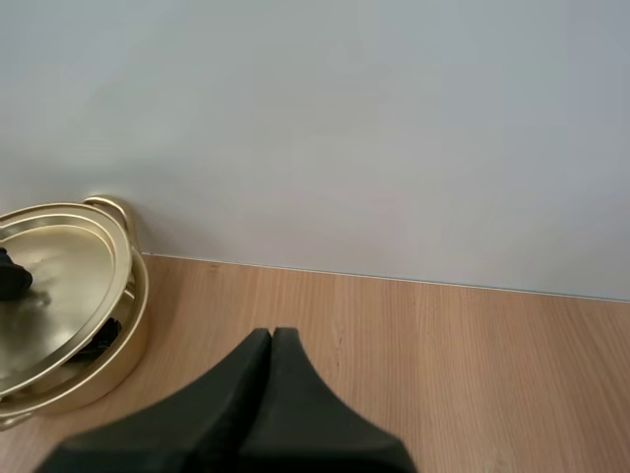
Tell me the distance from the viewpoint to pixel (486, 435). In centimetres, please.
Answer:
31.2cm
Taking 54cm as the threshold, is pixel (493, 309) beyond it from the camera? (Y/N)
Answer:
N
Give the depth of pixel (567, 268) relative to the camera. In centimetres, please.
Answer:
36.1cm
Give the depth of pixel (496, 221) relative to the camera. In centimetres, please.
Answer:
32.1cm
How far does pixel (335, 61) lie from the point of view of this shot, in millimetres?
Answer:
228mm
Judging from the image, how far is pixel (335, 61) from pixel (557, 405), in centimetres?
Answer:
33.4cm
